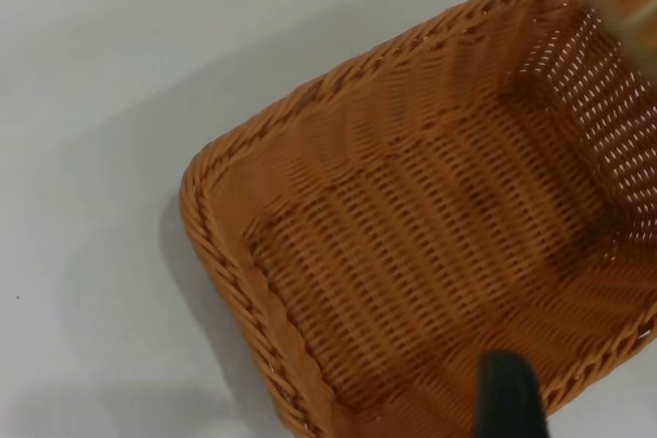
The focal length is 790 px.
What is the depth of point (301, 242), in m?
0.464
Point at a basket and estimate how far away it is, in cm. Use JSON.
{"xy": [484, 185], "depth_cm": 50.5}
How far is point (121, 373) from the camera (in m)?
0.435
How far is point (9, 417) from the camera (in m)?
0.414
